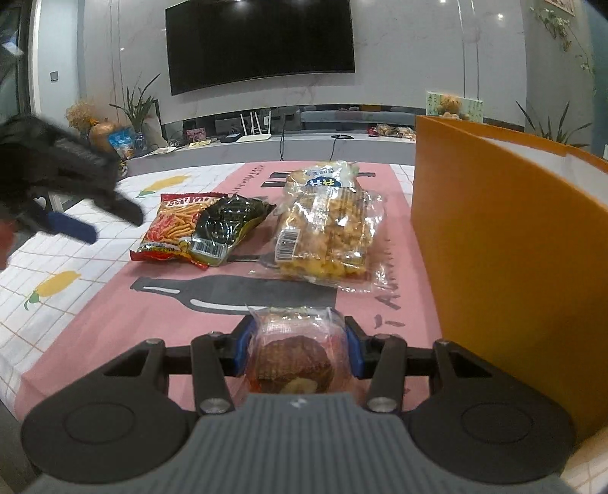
[request] the red bag at (171, 228) vs the wall TV at (258, 42), which is further away
Tell me briefly.
[reply] The wall TV lies farther out.
[request] Range to the orange box at (505, 266)? Tell me briefly.
[reply] Looks like 8.8 cm.
[request] Is the spot at (412, 268) nearer the camera than the spot at (218, 18) is?
[reply] yes
[request] The orange box at (505, 266) and the dark green seaweed pack at (224, 224): distance? Tell me briefly.
[reply] It comes to 22.0 cm.
[request] What depth does the camera see the spot at (343, 213) at? Tell me briefly.
[reply] Approximately 22.5 cm.
